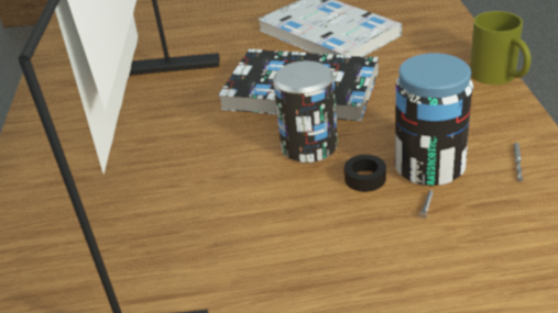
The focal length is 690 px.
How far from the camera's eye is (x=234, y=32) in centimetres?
120.3

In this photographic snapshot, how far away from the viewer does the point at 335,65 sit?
1.029 meters

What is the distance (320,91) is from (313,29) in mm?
348

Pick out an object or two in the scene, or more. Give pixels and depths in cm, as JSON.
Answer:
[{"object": "can", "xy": [306, 111], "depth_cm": 82.8}, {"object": "mug", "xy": [498, 48], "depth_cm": 95.7}, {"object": "book", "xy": [261, 69], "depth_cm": 103.7}]

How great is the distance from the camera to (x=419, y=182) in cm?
81.3

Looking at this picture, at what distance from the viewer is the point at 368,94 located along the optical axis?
0.994m

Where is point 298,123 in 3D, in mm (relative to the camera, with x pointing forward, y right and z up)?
(840, 25, 40)

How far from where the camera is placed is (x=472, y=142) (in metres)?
0.882

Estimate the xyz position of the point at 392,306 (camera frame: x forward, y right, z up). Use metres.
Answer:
(0.671, 0.113, -0.149)

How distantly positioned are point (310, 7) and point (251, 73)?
0.244 meters

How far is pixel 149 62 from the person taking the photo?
1.115m

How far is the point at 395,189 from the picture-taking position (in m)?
0.819

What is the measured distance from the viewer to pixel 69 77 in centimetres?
112.2

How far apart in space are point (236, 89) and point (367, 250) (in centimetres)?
36.0
